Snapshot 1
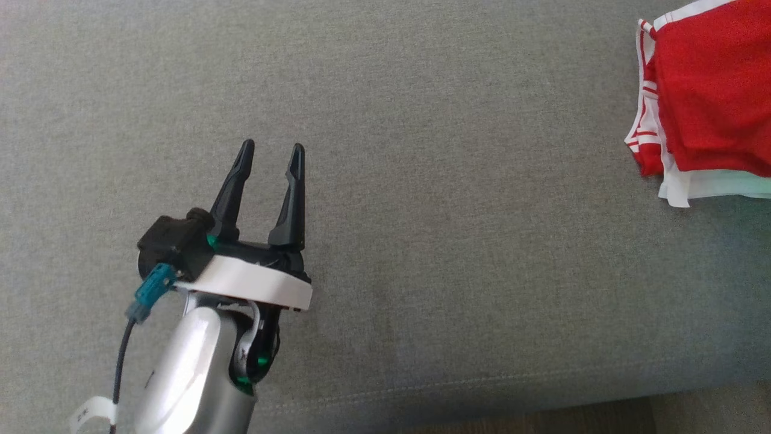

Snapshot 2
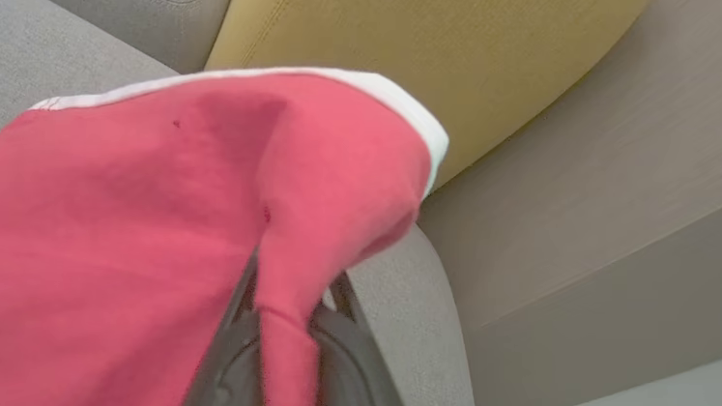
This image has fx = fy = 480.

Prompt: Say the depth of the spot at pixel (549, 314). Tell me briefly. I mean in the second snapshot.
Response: I'd say 47.2 cm.

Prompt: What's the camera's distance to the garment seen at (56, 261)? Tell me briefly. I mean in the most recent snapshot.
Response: Around 10.7 cm.

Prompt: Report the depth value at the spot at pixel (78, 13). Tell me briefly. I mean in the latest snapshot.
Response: Looks like 44.5 cm.

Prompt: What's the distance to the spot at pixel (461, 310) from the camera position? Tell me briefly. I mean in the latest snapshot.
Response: About 52.1 cm from the camera.

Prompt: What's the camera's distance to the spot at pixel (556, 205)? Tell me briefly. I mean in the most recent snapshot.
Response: Somewhere near 49.0 cm.

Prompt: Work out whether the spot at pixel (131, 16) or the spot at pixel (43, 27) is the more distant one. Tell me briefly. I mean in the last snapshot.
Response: The spot at pixel (131, 16), I'd say.

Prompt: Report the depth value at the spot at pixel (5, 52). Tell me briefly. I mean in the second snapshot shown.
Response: Depth: 27.5 cm.

